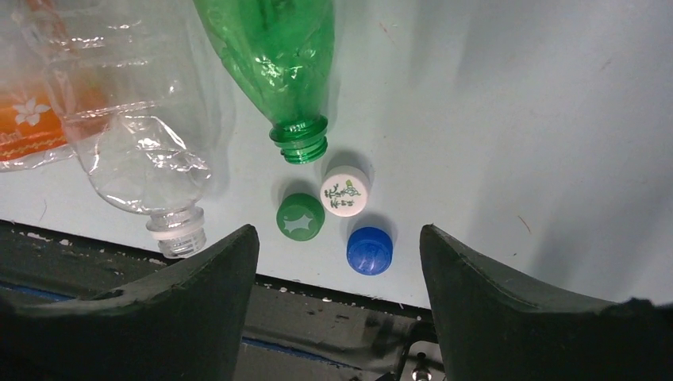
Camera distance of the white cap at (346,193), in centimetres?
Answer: 20 cm
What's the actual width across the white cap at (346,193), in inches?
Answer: 1 in
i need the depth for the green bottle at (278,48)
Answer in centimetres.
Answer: 16 cm
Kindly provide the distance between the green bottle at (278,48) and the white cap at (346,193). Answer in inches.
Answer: 4 in
